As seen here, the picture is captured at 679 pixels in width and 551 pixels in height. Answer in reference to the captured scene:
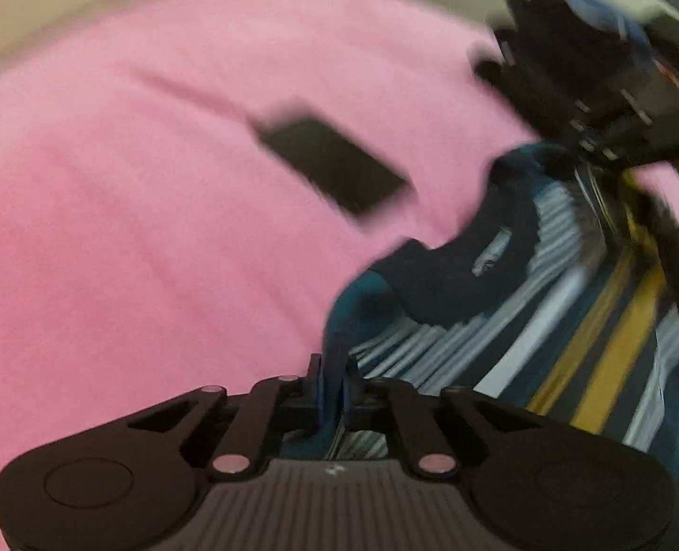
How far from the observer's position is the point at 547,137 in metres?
0.39

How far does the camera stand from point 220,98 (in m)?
0.38

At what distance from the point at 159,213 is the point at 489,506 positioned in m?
0.31

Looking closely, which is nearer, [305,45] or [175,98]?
[175,98]

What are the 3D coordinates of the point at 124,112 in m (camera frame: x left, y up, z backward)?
(0.285, 0.220, -0.366)

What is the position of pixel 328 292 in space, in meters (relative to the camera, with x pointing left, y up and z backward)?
(0.008, -0.012, -0.248)

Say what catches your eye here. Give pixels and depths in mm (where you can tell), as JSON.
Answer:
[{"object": "striped sweater", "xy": [577, 317]}, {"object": "pink bedspread", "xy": [129, 214], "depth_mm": 272}, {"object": "dark collar", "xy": [454, 284]}, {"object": "black phone", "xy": [337, 167], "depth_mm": 318}]

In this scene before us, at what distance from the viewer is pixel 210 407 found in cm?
8.5

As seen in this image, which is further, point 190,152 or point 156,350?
point 190,152

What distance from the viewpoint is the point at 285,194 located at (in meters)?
0.29

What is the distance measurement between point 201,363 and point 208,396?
5.20 inches

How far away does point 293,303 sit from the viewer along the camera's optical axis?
24.1 cm

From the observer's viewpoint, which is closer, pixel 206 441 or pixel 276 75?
pixel 206 441

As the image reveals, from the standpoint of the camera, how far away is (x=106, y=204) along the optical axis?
277 mm

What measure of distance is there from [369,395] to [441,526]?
0.06 metres

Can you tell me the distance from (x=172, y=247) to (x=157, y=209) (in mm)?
50

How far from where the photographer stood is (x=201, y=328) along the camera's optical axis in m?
0.22

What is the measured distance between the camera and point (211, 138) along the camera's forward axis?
0.33m
